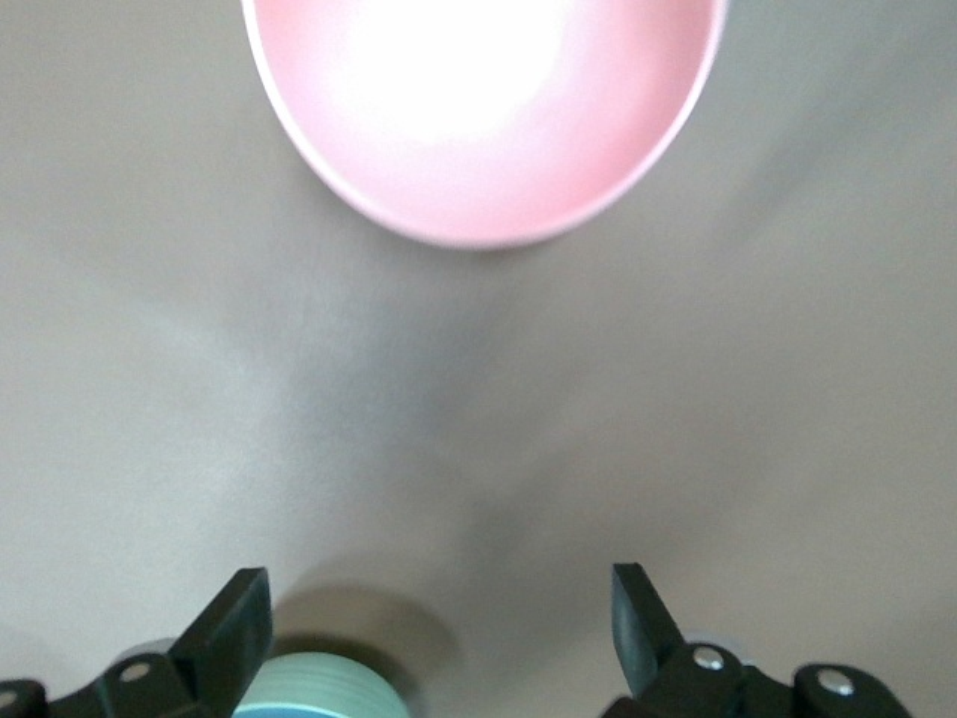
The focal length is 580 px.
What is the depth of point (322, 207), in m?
0.24
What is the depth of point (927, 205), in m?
0.23
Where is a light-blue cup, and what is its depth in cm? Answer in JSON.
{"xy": [313, 691], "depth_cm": 31.1}
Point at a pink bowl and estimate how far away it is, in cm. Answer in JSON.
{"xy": [479, 106], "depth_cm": 21.6}
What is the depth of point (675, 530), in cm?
30.6
